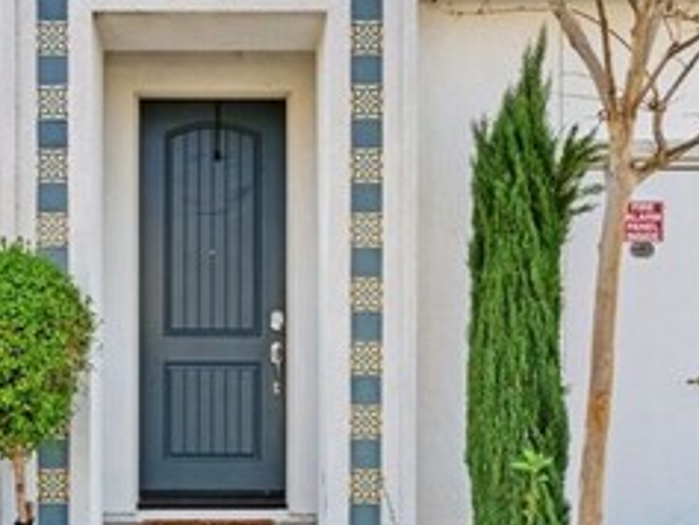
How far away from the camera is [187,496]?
17.7 ft

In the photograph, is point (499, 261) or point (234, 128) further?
point (234, 128)

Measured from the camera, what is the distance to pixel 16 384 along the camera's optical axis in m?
3.73

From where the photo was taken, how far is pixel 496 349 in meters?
4.39

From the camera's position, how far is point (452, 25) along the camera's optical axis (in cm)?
543

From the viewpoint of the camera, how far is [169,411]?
214 inches

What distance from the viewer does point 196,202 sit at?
18.2 feet

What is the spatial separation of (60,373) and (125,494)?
5.16ft

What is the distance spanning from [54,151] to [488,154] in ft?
6.43

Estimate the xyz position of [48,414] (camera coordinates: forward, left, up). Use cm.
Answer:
(385, 120, -60)

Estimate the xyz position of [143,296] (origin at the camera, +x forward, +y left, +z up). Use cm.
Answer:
(545, 114, -19)

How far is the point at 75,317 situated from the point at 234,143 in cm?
187

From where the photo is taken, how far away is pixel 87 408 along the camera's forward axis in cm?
450

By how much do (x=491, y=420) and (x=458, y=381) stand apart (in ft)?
3.02

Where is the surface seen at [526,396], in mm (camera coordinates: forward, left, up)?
(4354, -736, -579)

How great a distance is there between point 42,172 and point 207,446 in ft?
5.87

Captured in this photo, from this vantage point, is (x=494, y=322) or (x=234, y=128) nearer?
(x=494, y=322)

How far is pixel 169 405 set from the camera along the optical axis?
544 centimetres

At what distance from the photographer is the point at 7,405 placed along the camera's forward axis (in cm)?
372

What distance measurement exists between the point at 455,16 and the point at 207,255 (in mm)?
1775
